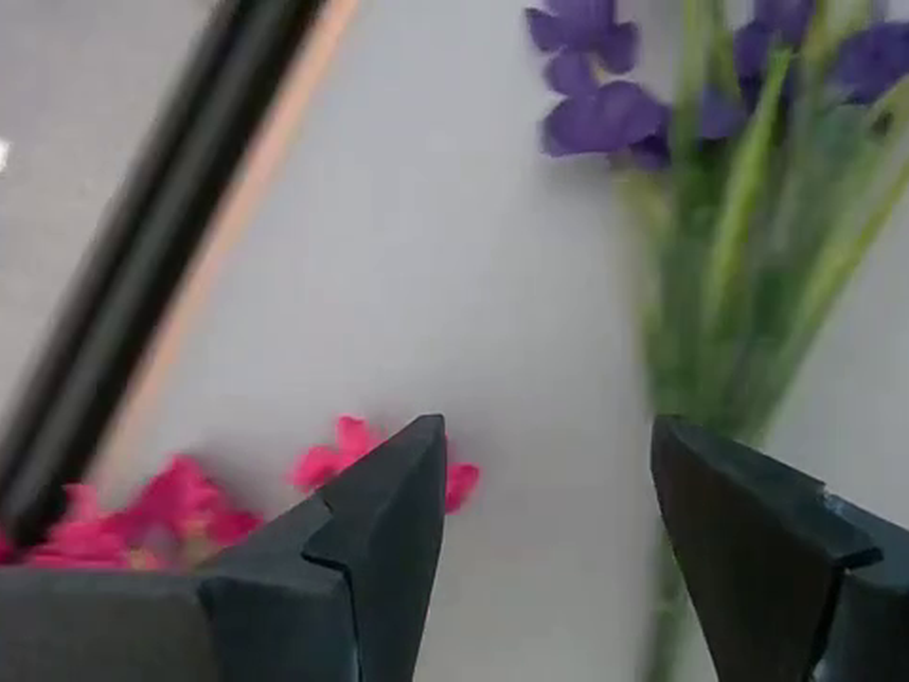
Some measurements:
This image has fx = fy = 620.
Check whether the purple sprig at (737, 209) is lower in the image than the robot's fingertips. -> no
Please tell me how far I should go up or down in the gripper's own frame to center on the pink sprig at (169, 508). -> down by 4.9 cm
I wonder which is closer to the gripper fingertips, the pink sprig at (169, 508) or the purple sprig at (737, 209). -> purple sprig
